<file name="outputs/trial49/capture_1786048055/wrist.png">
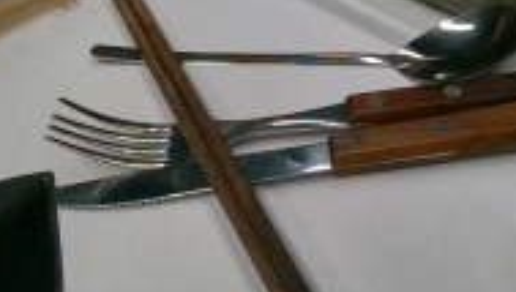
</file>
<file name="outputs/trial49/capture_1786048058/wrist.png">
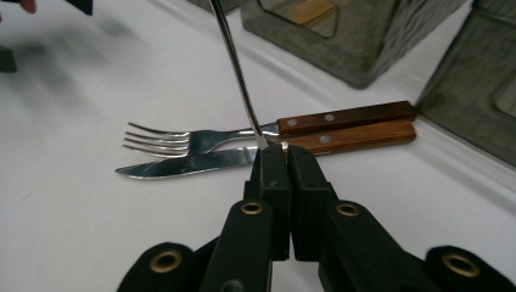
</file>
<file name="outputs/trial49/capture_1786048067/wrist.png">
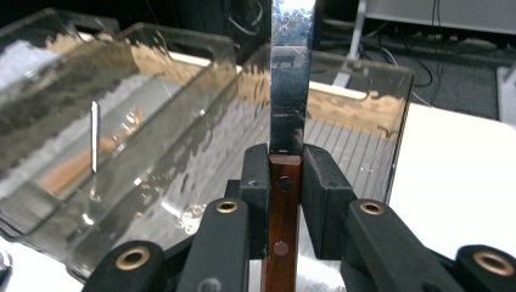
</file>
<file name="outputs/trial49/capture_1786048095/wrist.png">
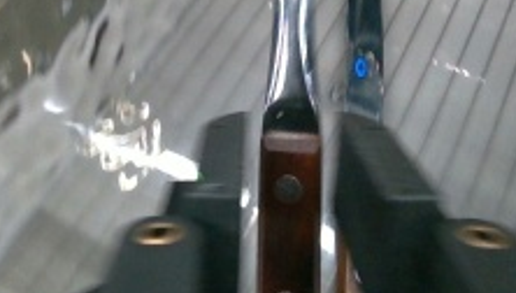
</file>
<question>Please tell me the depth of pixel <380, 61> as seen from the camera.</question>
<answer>7.8 in</answer>
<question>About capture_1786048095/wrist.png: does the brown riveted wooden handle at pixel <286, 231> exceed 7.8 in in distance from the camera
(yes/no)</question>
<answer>No</answer>
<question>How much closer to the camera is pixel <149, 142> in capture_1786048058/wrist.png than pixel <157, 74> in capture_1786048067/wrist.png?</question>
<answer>7.9 in</answer>
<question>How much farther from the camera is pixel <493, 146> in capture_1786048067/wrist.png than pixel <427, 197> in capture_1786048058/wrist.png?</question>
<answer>4.5 in</answer>
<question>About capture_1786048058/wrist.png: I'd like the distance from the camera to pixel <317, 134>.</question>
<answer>6.9 in</answer>
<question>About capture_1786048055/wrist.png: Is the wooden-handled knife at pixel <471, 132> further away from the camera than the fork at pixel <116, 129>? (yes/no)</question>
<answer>No</answer>
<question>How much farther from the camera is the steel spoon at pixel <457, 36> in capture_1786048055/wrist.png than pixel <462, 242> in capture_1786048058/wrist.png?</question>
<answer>3.0 in</answer>
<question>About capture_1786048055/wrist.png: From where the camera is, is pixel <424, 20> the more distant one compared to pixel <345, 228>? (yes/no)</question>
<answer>Yes</answer>
